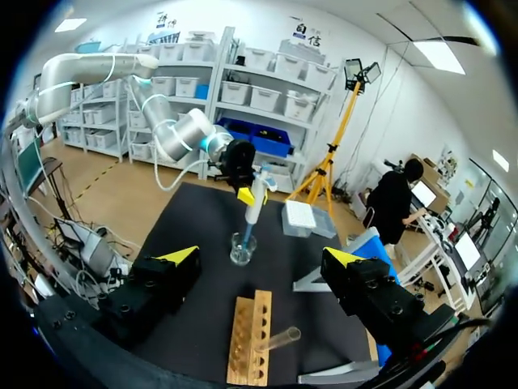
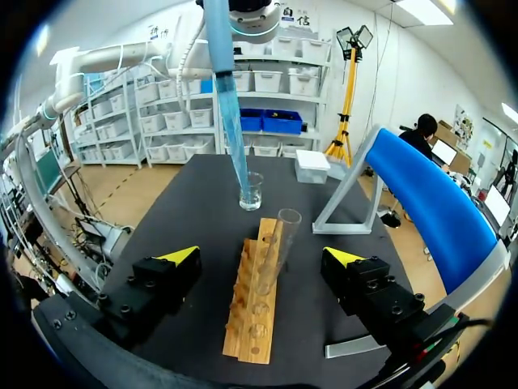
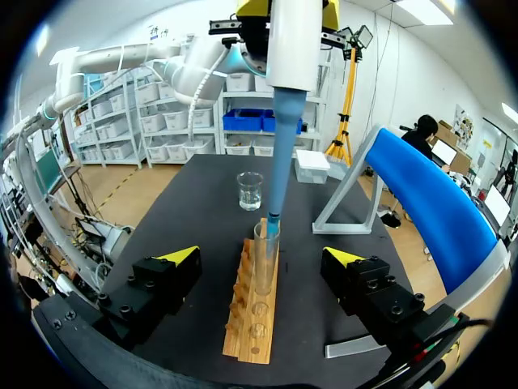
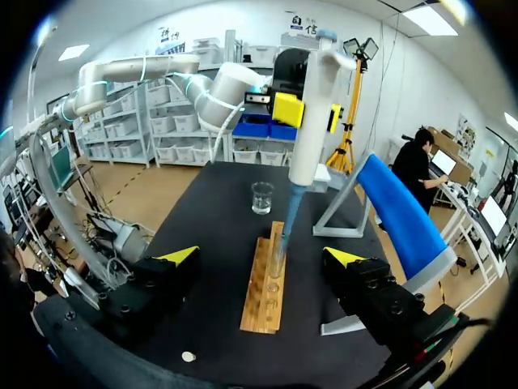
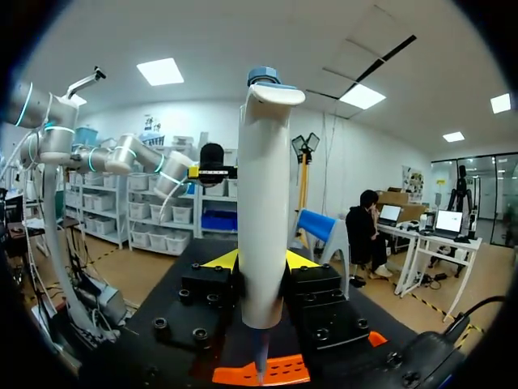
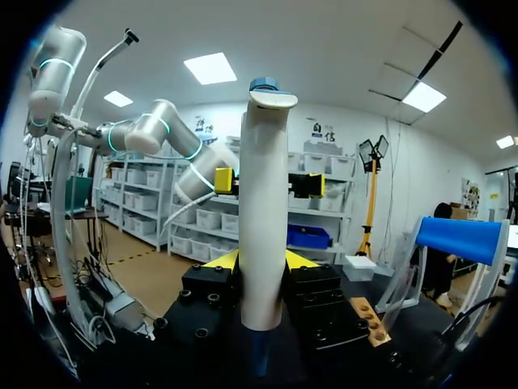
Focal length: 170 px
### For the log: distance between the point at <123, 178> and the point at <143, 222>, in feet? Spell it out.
Three feet

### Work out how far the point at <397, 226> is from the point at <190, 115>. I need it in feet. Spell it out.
Fourteen feet

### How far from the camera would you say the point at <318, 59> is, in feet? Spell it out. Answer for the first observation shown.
Five feet

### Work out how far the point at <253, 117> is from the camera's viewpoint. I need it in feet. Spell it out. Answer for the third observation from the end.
Seven feet

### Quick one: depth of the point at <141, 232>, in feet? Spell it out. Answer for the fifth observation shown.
Seven feet

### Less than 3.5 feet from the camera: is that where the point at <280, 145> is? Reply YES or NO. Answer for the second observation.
NO

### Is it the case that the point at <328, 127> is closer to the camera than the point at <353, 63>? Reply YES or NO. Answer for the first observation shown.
NO

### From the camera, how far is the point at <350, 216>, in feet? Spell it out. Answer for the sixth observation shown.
Six feet

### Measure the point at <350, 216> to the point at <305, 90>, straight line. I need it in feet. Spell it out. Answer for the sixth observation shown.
Six feet

